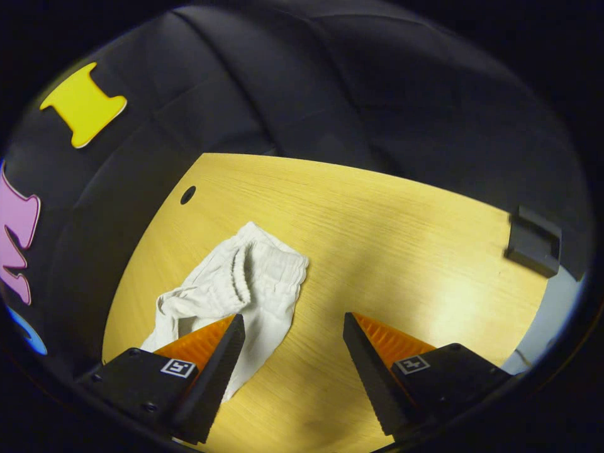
1. how far between pixel (450, 201) and pixel (302, 191)
I need it in m. Answer in a sentence.
That's roughly 0.19 m.
2. Checking: how far is pixel (231, 206) from my camera right now? I need it in m. Tell me briefly.
0.32 m or so.
3. Please compare pixel (302, 191) and pixel (450, 201) and say which is nearer to the camera. Tell me briefly.
pixel (450, 201)
4. Can you tell me which is farther away, pixel (329, 171) or pixel (387, 338)? Tell me briefly.
Looks like pixel (329, 171).
5. How far is pixel (399, 280) from me, looking through this camera? I need it in m. Answer in a sentence.
I'd say 0.16 m.
